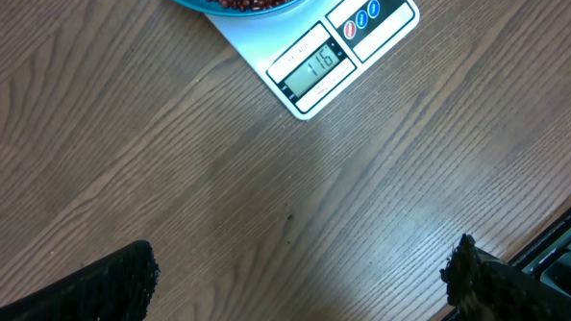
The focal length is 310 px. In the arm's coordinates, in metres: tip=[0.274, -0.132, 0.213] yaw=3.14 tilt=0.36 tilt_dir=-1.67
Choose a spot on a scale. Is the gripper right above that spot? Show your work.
Scale: pixel (312, 43)
Spot straight below the gripper: (300, 160)
Error right in the image ~ 0.011 m
Error up in the image ~ 0.110 m
Image right, in the arm's axes = (cos(yaw), sin(yaw)) = (cos(3.14), sin(3.14)) = (-1.000, 0.002)
Image up, in the arm's axes = (-sin(yaw), cos(yaw)) = (-0.002, -1.000)
Move = error right * image right + error up * image up = 0.011 * (-1.000, 0.002) + 0.110 * (-0.002, -1.000) = (-0.011, -0.110) m
New position = tip + move = (0.274, -0.132) + (-0.011, -0.110) = (0.263, -0.242) m
Distance to move = sqrt((-0.011)**2 + (-0.110)**2) = 0.111 m
Lined up (within 0.02 m)? 0.111 >= 0.02, so no
